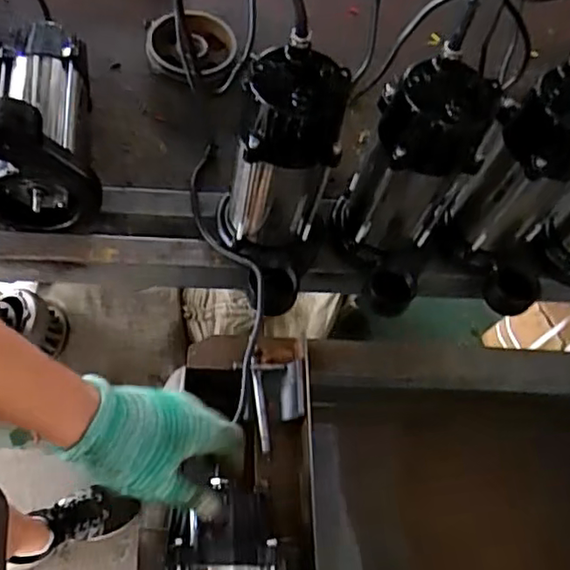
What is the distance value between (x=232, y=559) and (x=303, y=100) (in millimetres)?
371

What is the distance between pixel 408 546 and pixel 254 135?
0.52 meters

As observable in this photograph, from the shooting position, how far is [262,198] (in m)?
0.63

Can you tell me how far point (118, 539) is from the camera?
121.2 centimetres

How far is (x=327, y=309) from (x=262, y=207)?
76.6cm

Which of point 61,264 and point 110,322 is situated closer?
point 61,264

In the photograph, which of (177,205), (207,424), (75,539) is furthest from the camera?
(75,539)

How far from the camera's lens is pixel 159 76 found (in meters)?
0.81

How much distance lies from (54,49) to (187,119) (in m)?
0.17

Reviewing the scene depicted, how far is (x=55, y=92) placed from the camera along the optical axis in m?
0.69

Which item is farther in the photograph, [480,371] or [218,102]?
[218,102]

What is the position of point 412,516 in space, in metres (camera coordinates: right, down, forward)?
(0.157, 0.287, 0.746)

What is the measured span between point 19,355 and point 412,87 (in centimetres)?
39.1

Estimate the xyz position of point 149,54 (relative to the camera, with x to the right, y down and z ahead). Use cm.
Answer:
(-18.4, -30.9, 82.6)

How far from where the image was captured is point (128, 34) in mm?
855

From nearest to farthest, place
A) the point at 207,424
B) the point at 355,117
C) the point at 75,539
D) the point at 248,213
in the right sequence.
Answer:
the point at 207,424 < the point at 248,213 < the point at 355,117 < the point at 75,539

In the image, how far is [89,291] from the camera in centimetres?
137.0

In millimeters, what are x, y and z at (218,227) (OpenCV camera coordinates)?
(-78, -66, 709)

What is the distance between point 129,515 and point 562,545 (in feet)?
2.71

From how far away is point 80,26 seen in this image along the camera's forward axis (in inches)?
34.37

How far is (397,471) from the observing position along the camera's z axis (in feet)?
2.47

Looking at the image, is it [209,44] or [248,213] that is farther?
[209,44]

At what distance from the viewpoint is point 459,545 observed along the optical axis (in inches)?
29.18
